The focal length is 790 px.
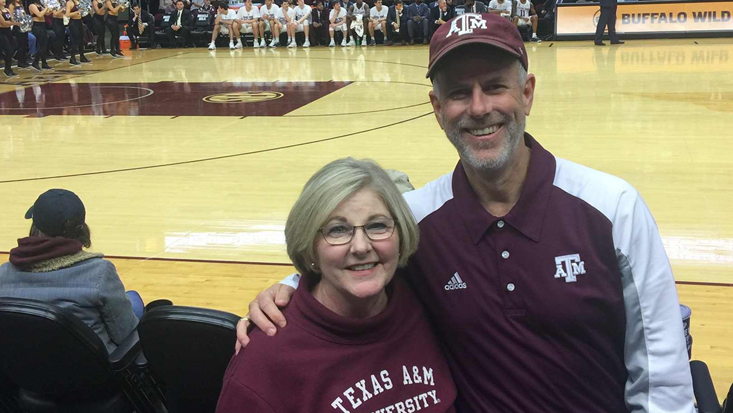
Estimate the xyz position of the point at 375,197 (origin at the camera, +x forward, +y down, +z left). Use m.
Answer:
(1.76, -0.02, -0.02)

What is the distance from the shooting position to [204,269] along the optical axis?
4690mm

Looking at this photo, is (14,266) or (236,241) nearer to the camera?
(14,266)

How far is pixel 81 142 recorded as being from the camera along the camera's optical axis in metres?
8.56

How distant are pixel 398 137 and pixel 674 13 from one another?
35.4ft

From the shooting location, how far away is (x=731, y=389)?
1.96 metres

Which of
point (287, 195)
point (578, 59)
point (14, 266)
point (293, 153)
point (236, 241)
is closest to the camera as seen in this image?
point (14, 266)

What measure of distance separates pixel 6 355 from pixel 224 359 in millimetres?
818

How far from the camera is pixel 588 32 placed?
56.1 ft

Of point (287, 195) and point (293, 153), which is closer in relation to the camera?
point (287, 195)

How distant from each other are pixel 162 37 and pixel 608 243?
20503 mm

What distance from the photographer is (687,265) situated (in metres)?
4.41

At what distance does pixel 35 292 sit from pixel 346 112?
711 centimetres

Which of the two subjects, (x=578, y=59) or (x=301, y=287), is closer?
(x=301, y=287)

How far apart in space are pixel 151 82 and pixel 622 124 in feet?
27.3

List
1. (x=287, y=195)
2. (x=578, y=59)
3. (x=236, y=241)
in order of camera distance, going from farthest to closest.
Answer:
1. (x=578, y=59)
2. (x=287, y=195)
3. (x=236, y=241)

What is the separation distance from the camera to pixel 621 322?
1.72 metres

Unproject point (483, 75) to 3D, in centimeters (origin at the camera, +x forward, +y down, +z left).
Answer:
(175, -29, -26)

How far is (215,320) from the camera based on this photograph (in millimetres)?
2134

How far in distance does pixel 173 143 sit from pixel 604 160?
4383mm

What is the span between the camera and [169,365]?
7.39 feet

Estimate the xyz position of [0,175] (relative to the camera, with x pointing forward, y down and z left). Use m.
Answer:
(7.21, -0.28, 3.35)

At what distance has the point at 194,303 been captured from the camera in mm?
4173
